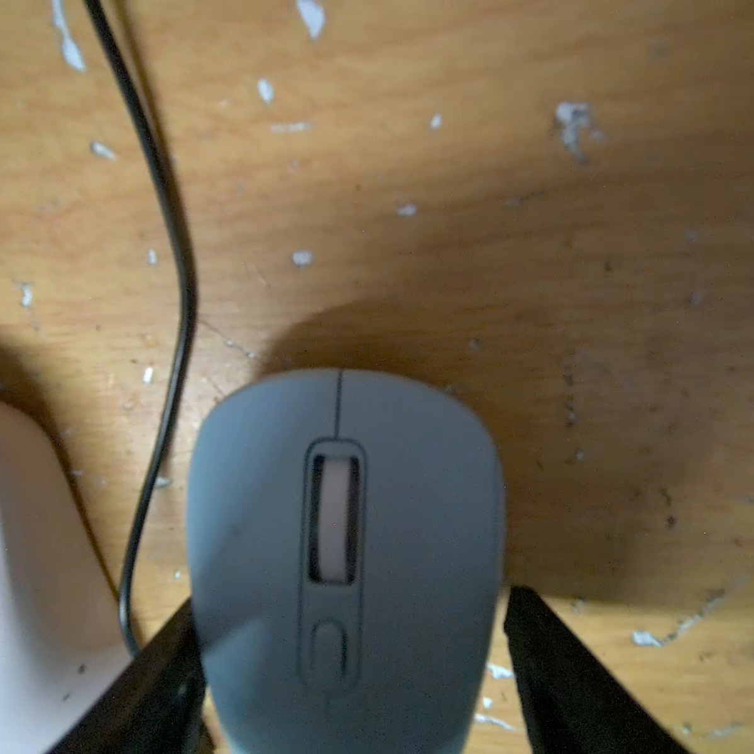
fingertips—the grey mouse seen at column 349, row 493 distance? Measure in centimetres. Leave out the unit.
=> 4.2
